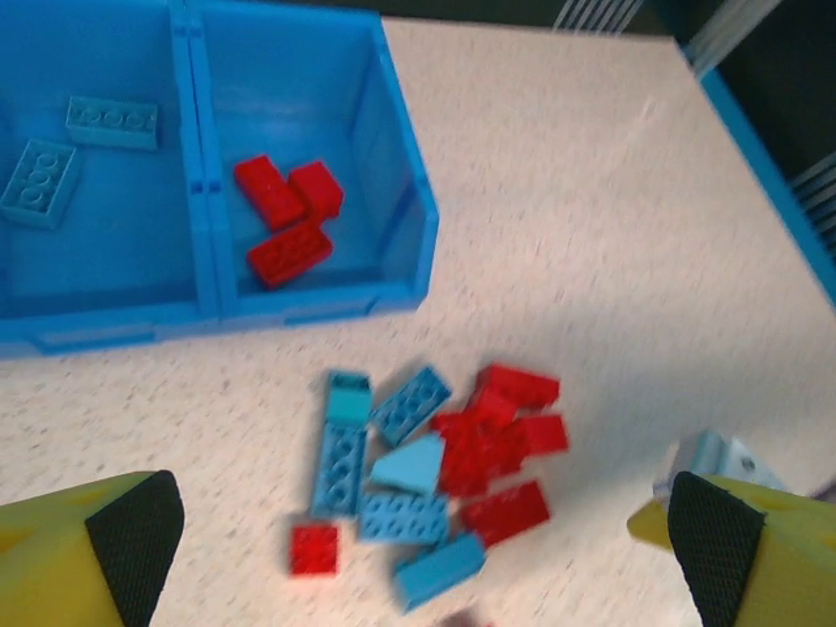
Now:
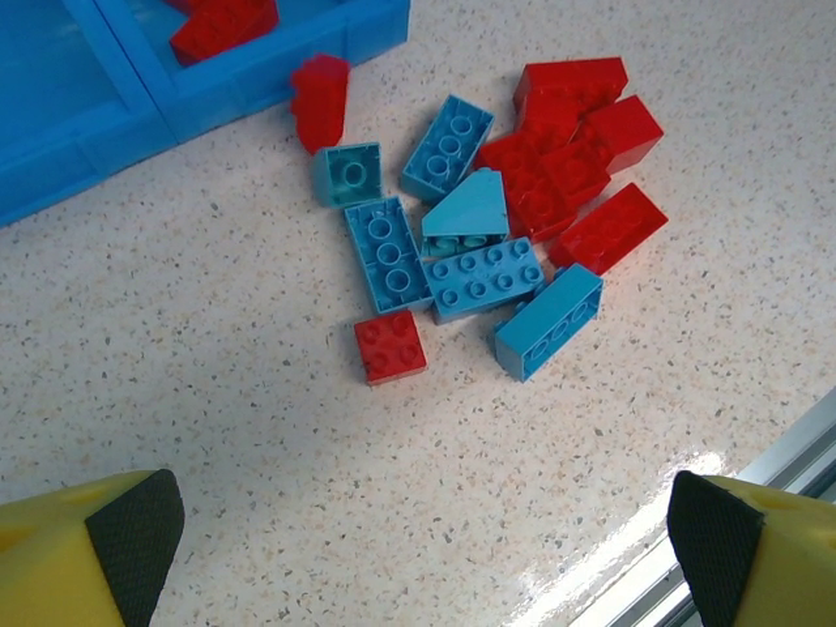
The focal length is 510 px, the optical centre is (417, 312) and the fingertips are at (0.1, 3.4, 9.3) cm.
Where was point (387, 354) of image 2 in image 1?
[310, 555]
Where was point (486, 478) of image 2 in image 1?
out of view
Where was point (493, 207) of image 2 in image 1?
[427, 471]
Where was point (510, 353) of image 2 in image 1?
[400, 589]
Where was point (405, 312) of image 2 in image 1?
[335, 528]
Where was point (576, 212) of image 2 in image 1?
[489, 488]
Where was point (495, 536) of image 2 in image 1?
out of view
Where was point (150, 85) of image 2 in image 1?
[222, 301]
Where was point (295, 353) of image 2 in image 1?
[240, 529]
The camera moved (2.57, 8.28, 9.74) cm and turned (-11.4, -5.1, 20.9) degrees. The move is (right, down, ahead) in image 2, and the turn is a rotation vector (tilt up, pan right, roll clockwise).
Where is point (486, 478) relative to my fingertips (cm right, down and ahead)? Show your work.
In image 1: out of view, so can't triangulate
Estimated depth ≈ 26.8 cm
Right of the camera = (x - centre x) × depth / focal length = (486 - 417) × 26.8 / 510 = 3.6 cm
Down from the camera = (y - centre y) × depth / focal length = (478 - 312) × 26.8 / 510 = 8.7 cm
From the fingertips = (right, down, depth) - fingertips = (3.6, 8.7, 26.8) - (0.1, 3.4, 9.3) = (3.5, 5.3, 17.5) cm
Would the fingertips close on that exact spot? no
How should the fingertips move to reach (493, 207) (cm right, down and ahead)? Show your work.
In image 1: (427, 471)
Lens distortion: small
Without the rotation = (427, 471) rotated by (11.4, 5.1, -20.9) degrees = (507, 346)
Parallax in y = 346 - 207 = 139 px
Pixels from centre = 346 - 312 = 34 px
Depth = (focal length × move down - pixels from centre × move ahead) / parallax = (510 × 8.28 - 34 × 9.74) / 139 = (4222.8 - 331.16) / 139 = 3891.64 / 139 = 28.0 cm
Right of the camera = (x - centre x) × depth / focal length = (493 - 417) × 28.0 / 510 = 4.2 cm
Down from the camera = (y - centre y) × depth / focal length = (207 - 312) × 28.0 / 510 = -5.8 cm
From the fingertips = (right, down, depth) - fingertips = (4.2, -5.8, 28.0) - (0.1, 3.4, 9.3) = (4.1, -9.2, 18.7) cm
Would the fingertips close on that exact spot? no
